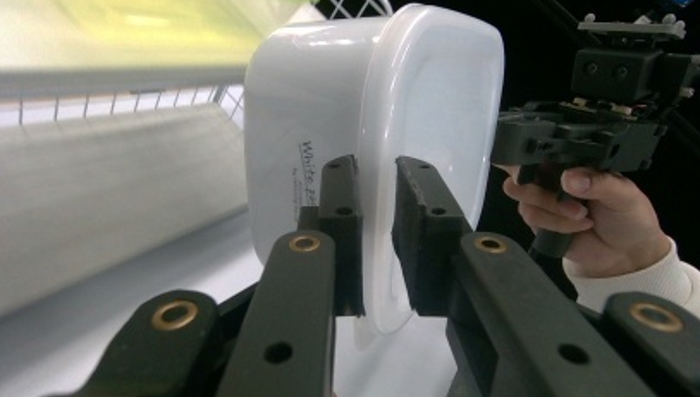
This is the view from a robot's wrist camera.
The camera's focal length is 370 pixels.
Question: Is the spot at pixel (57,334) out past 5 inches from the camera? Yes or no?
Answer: Yes.

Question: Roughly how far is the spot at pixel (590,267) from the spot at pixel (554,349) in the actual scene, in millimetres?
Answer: 297 millimetres.

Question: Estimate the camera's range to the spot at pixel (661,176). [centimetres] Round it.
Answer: 102 centimetres.

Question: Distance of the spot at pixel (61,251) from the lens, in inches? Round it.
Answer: 11 inches.

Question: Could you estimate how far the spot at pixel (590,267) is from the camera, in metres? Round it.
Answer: 0.30 metres.

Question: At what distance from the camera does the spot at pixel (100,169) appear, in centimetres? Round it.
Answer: 34 centimetres.

